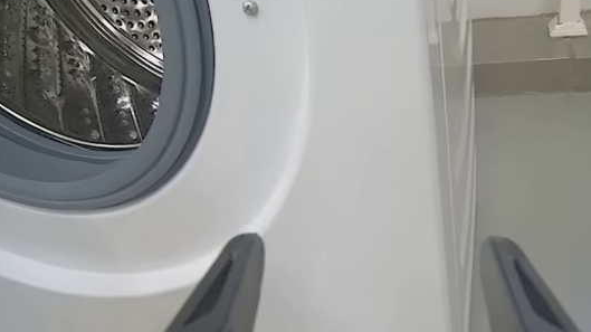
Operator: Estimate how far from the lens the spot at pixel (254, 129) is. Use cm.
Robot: Roughly 35.4 cm.
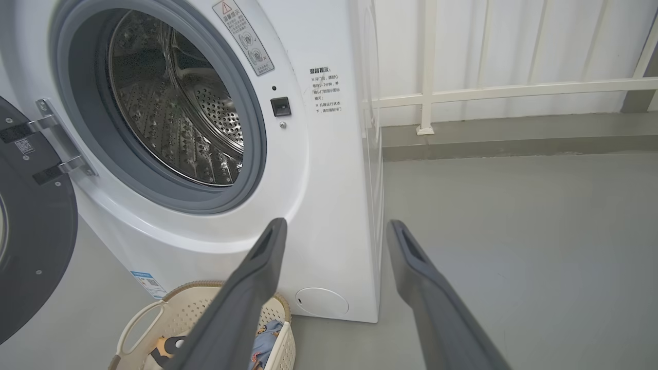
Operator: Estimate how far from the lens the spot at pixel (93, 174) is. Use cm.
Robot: Roughly 43.8 cm.
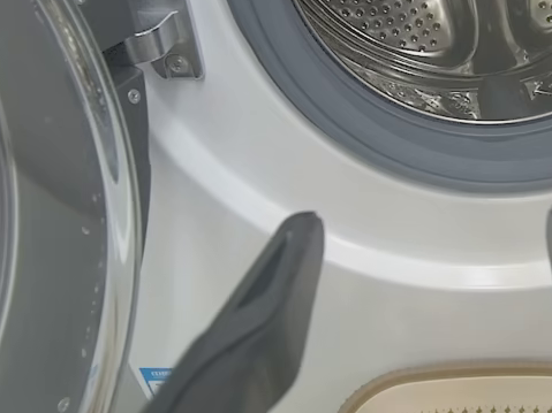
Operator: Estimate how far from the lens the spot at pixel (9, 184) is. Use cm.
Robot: Roughly 24.2 cm.
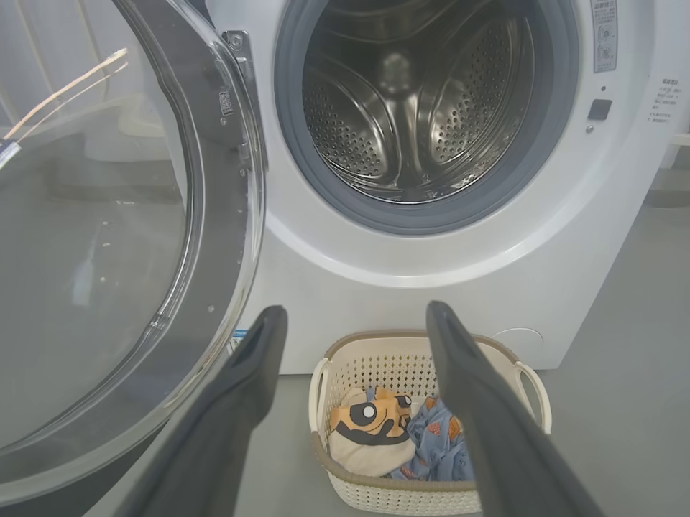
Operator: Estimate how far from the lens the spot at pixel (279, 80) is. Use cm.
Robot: Roughly 36.3 cm.
